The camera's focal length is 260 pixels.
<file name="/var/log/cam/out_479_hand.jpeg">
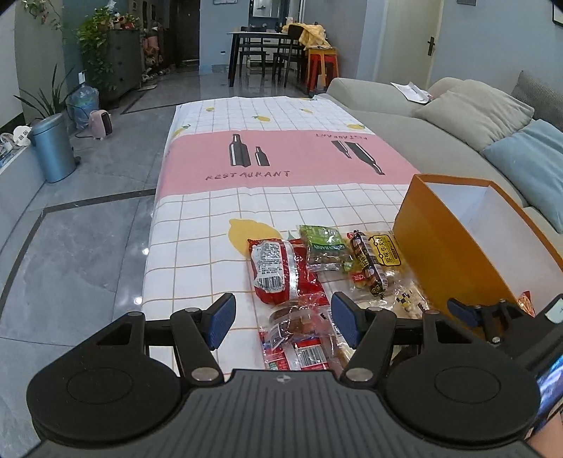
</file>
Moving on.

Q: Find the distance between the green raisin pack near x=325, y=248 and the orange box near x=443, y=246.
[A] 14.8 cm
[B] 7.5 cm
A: [A] 14.8 cm
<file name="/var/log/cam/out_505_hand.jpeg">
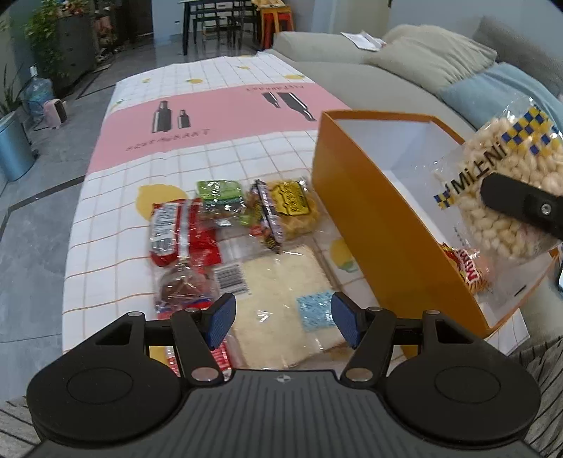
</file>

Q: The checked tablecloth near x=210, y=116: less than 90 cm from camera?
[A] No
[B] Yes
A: [B] Yes
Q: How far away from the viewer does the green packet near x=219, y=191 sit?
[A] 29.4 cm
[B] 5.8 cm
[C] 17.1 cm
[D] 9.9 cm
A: [A] 29.4 cm
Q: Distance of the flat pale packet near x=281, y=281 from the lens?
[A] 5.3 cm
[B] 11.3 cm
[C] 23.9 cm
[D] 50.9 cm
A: [C] 23.9 cm
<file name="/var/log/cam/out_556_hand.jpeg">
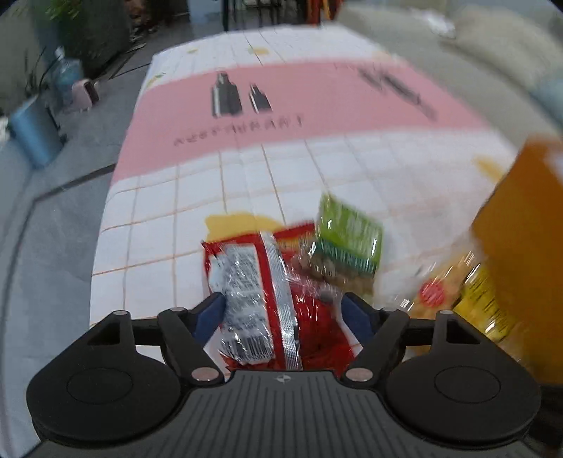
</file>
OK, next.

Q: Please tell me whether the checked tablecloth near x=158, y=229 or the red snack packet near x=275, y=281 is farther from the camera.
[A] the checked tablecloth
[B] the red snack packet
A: [A] the checked tablecloth
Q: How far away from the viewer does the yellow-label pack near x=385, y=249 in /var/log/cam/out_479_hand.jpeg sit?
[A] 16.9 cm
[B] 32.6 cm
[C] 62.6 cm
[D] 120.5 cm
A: [B] 32.6 cm
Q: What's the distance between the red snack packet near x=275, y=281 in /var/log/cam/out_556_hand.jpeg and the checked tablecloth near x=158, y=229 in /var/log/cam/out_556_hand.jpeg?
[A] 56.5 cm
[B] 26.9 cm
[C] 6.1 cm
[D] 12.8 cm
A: [D] 12.8 cm
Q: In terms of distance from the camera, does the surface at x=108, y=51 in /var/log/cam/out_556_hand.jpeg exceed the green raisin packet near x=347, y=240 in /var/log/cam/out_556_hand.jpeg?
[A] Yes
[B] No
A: [A] Yes
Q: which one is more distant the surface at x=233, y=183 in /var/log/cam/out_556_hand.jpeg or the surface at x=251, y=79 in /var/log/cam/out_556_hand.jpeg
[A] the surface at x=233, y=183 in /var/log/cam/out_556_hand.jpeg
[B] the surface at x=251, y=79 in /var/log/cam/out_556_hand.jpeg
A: [B] the surface at x=251, y=79 in /var/log/cam/out_556_hand.jpeg
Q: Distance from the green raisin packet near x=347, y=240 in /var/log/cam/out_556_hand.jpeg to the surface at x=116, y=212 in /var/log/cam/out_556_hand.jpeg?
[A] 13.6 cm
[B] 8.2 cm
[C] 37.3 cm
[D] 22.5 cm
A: [D] 22.5 cm
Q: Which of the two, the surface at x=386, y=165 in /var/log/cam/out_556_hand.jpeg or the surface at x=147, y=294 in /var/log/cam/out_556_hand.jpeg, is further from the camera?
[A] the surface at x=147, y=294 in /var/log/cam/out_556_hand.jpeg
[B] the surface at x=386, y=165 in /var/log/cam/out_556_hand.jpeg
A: [B] the surface at x=386, y=165 in /var/log/cam/out_556_hand.jpeg
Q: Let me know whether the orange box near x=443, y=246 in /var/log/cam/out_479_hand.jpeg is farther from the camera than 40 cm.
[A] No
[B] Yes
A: [A] No
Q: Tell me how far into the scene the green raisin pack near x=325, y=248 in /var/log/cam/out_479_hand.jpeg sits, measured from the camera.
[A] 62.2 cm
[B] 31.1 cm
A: [B] 31.1 cm
